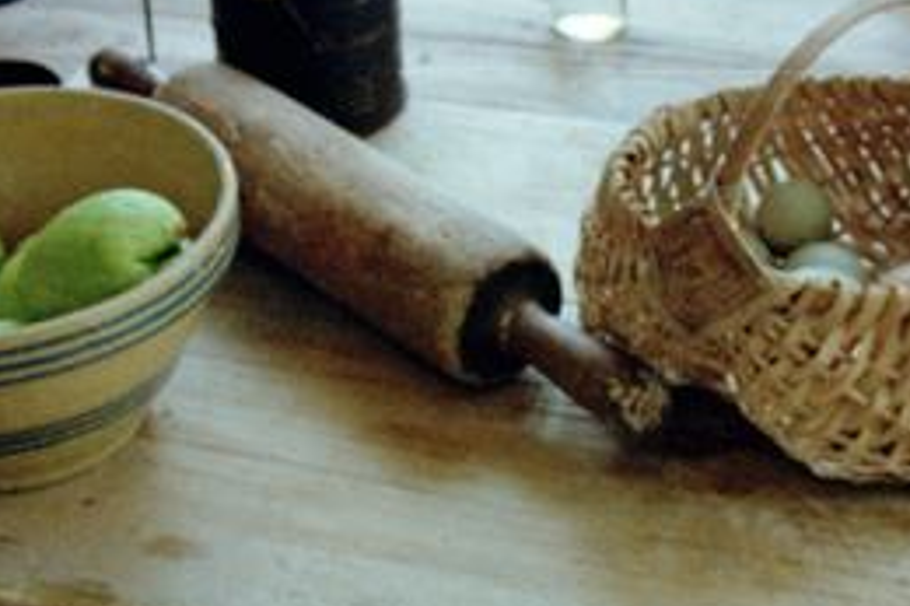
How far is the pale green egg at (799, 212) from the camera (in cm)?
109.2
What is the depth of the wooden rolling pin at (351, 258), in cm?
111.6
